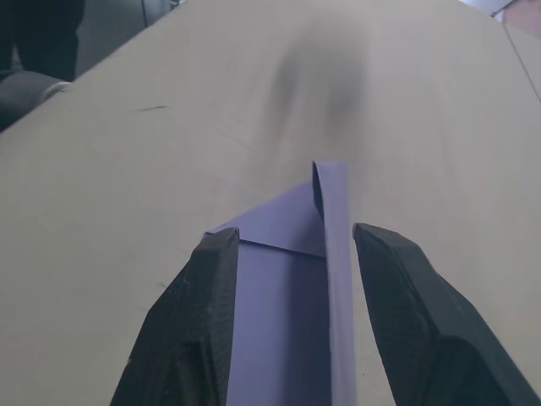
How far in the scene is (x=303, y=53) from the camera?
0.241 metres

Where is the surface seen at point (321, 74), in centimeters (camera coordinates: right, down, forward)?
(3.6, -8.9, 23.3)

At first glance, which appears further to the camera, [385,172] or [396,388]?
[385,172]

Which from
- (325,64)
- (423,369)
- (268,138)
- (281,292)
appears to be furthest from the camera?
(325,64)

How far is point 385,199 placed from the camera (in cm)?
18.3

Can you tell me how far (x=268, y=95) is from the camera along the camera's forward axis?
19.9 cm

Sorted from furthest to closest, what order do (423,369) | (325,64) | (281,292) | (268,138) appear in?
(325,64) > (268,138) > (281,292) > (423,369)

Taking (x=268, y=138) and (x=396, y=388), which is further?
(x=268, y=138)

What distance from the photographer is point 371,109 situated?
230 millimetres

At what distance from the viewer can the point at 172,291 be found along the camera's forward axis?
0.068 m

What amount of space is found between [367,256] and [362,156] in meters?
0.123

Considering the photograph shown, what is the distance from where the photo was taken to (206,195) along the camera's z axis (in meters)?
0.145

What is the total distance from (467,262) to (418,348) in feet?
0.459

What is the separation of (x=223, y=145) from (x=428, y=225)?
0.391 feet

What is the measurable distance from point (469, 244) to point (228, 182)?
0.460 feet

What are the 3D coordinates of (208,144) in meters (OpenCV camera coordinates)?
(-0.030, -0.027, 0.161)

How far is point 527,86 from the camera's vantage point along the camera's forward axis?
367 mm

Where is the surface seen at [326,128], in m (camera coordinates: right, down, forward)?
(0.034, -0.044, 0.201)

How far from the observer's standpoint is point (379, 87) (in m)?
0.251

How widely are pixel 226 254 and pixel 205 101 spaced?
120 millimetres

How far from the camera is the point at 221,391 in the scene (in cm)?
6.8

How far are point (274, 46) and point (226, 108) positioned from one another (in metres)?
0.083

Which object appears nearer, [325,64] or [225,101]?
[225,101]
